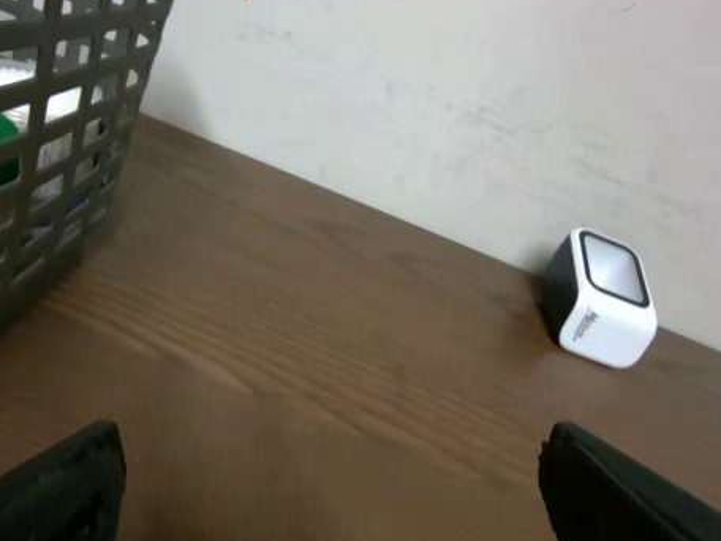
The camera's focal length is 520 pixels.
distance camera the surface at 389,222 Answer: About 60.8 cm.
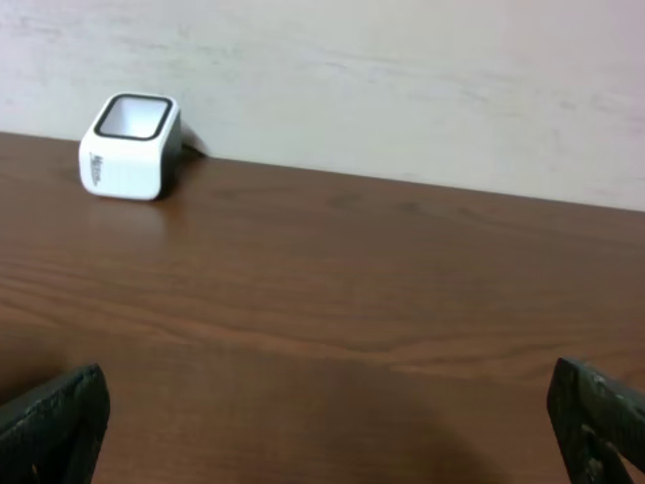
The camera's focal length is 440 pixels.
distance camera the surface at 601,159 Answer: About 57.1 cm.
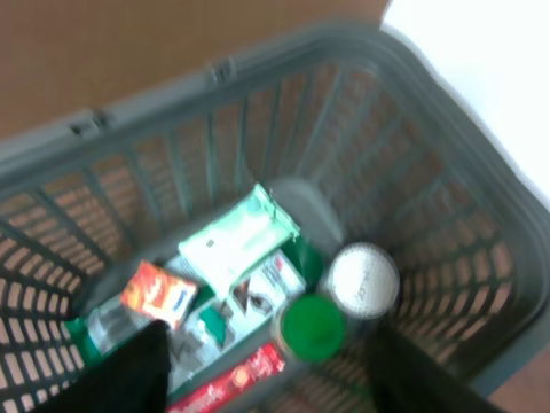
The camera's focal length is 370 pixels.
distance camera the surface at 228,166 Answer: About 39.7 cm.
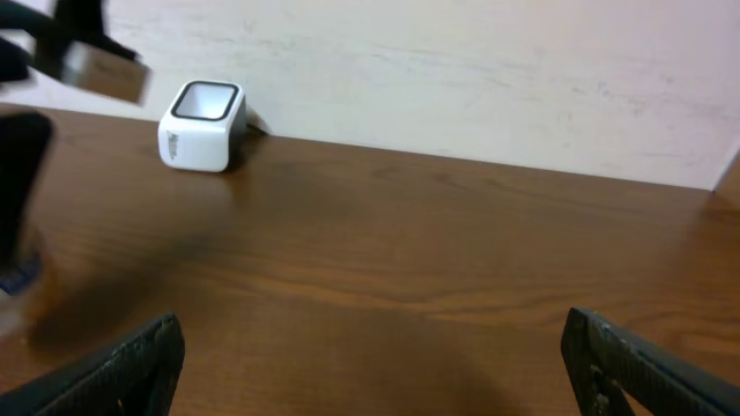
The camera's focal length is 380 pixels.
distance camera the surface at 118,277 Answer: About 31.5 cm.
